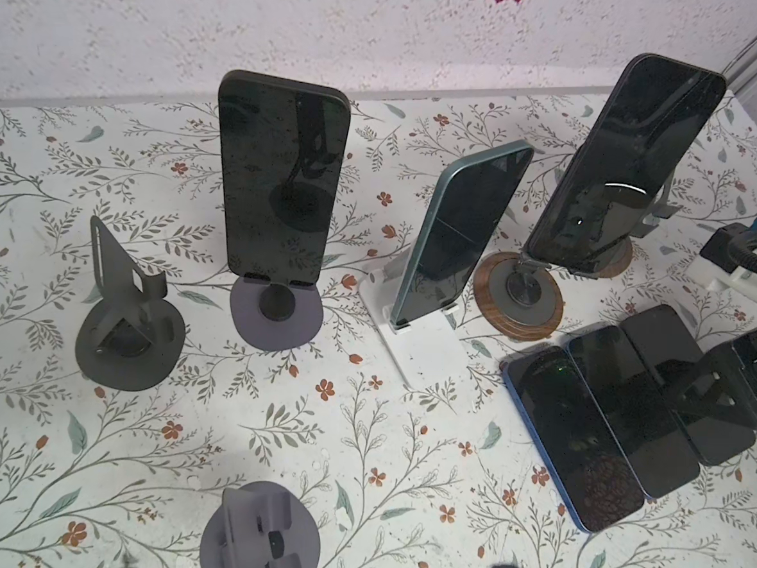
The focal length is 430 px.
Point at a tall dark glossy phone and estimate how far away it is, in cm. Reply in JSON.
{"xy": [476, 184], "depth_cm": 26.3}
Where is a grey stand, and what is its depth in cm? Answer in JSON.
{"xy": [237, 545], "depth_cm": 20.9}
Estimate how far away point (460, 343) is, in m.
0.398
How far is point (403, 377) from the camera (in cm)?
38.5
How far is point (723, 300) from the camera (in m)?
0.483
